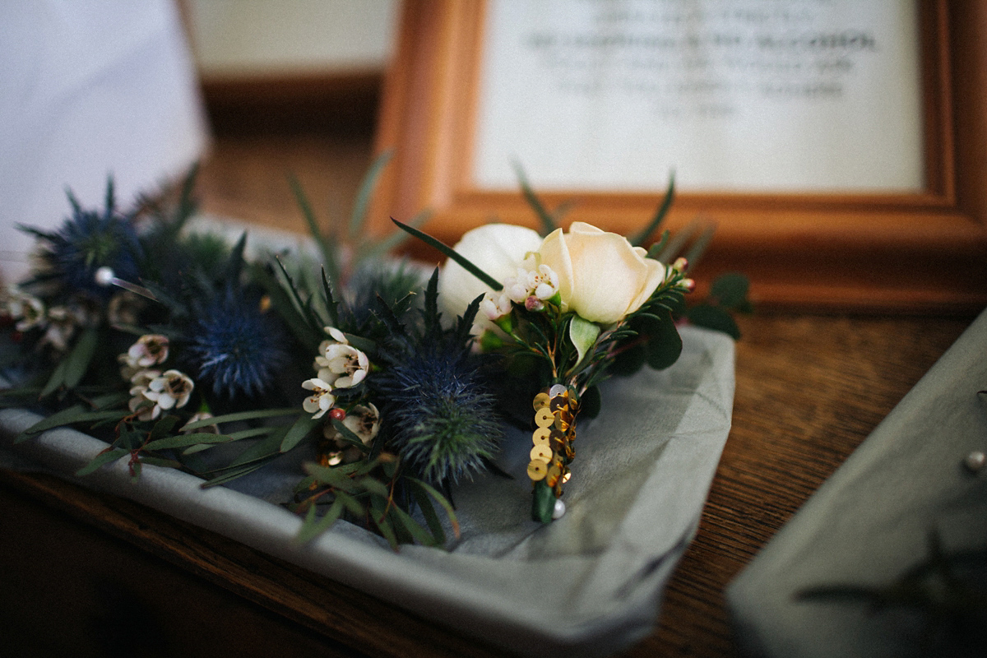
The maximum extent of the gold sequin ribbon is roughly 3.2 centimetres.
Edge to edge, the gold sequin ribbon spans 1.2 centimetres.
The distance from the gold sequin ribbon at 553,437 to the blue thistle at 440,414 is 3.2 centimetres.
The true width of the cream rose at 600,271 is 3.3 centimetres.
